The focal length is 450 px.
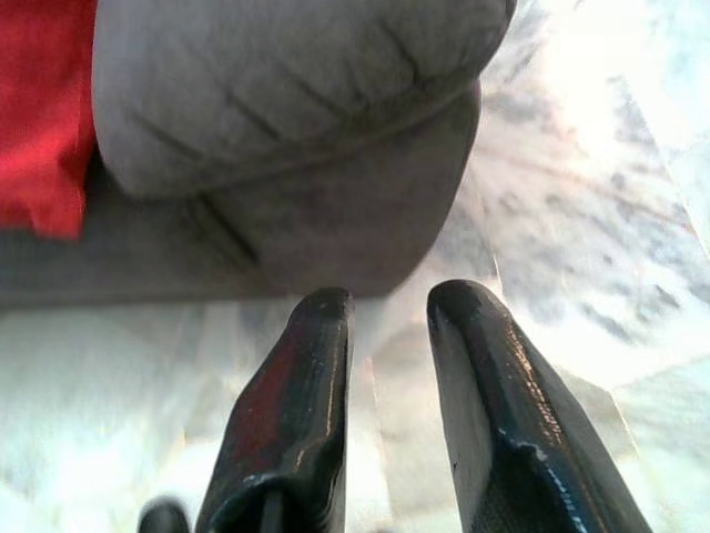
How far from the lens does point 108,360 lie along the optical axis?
738 millimetres

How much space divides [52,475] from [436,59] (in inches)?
31.35

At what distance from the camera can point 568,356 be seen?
0.669 m

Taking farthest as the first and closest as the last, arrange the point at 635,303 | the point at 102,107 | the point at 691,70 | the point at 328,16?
the point at 691,70 > the point at 635,303 > the point at 102,107 > the point at 328,16

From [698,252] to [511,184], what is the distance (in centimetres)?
30.8

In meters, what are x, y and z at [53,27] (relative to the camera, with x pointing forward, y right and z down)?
(0.297, -0.200, -0.156)

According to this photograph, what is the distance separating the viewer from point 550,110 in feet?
2.753

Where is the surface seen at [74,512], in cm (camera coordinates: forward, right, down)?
(65.2, -40.8, 36.6)

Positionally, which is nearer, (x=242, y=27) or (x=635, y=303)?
(x=242, y=27)

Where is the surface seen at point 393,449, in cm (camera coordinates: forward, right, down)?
(63.8, 5.5, 26.8)

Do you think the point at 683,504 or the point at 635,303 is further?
the point at 635,303

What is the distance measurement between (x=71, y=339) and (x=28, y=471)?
8.04 inches

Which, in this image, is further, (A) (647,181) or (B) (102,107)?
(A) (647,181)

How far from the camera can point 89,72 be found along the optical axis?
31.2cm

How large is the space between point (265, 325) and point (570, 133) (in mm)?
645

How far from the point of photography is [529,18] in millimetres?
917

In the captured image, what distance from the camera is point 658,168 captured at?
77.7cm

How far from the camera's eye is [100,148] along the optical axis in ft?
0.944

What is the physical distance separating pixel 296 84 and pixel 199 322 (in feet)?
1.963

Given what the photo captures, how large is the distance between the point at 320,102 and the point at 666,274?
710 millimetres

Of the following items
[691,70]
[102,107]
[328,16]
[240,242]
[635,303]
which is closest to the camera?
[328,16]

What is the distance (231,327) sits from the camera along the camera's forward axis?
730 mm

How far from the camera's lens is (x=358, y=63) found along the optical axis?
21.4 cm
